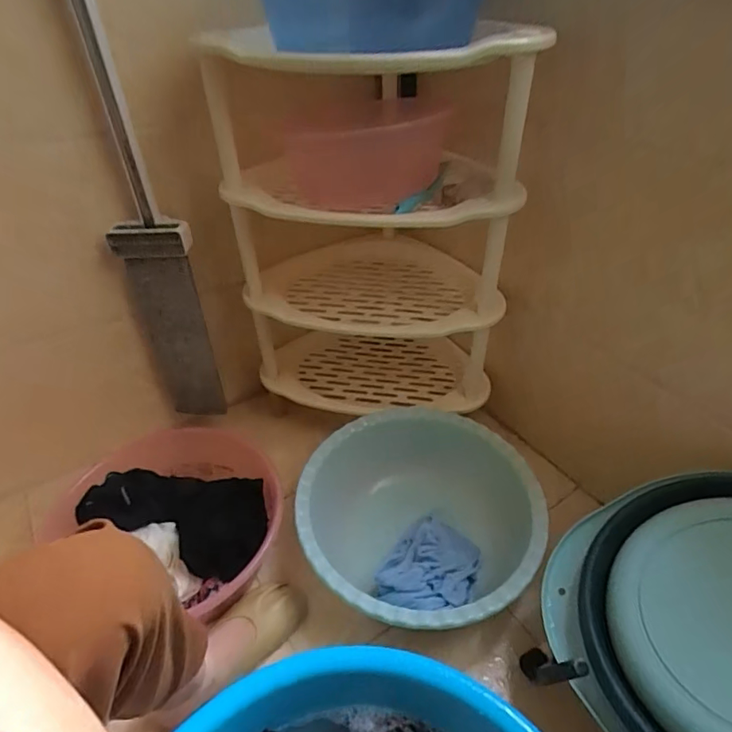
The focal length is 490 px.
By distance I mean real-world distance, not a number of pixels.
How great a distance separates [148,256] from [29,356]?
0.967 ft

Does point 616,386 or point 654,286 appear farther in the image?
point 616,386

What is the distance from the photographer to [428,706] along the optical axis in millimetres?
559

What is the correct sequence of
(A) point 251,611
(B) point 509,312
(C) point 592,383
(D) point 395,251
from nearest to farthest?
(A) point 251,611
(C) point 592,383
(B) point 509,312
(D) point 395,251

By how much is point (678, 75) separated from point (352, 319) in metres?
0.555

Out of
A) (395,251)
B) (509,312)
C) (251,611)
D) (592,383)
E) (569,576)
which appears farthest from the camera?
(395,251)

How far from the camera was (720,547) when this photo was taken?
54.6 cm

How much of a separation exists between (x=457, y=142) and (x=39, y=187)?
0.649 metres

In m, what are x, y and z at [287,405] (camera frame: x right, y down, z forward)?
(-0.166, 0.084, 1.039)

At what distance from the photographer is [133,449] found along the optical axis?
88.0cm

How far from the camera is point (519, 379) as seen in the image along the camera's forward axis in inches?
36.28

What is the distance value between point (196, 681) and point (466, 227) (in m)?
0.857

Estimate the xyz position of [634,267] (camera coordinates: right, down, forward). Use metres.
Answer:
(0.380, -0.139, 0.693)

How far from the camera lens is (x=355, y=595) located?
0.638 meters

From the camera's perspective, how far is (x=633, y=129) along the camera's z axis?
64.9 cm

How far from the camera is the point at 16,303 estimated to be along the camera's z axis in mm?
803

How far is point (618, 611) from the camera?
1.808 ft

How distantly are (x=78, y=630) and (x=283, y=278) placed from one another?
79.3 centimetres

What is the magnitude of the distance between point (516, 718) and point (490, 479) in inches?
15.49

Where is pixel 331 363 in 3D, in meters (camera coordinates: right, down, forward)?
(-0.077, -0.006, 1.085)

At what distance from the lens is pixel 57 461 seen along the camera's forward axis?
0.996m

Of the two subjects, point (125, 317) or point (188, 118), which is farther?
point (125, 317)

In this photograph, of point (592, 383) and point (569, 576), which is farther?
point (592, 383)
